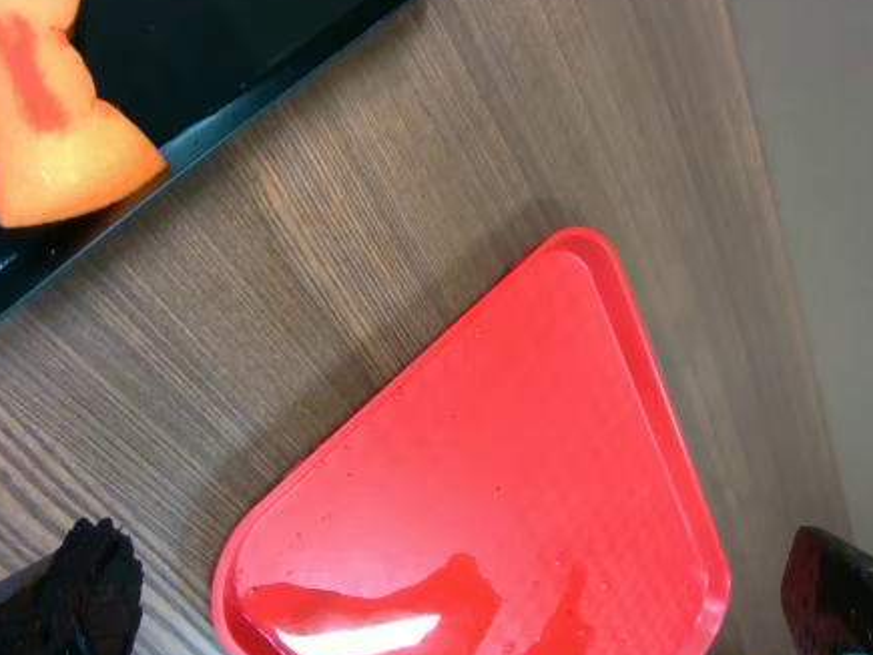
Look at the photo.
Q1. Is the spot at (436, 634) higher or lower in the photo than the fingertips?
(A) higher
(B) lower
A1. (B)

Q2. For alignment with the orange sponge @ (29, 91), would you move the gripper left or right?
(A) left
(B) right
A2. (A)

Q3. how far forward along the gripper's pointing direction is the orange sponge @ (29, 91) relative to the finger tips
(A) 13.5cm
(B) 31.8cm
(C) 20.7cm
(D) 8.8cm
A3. (A)

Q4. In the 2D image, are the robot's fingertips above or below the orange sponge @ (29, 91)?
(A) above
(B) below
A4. (B)

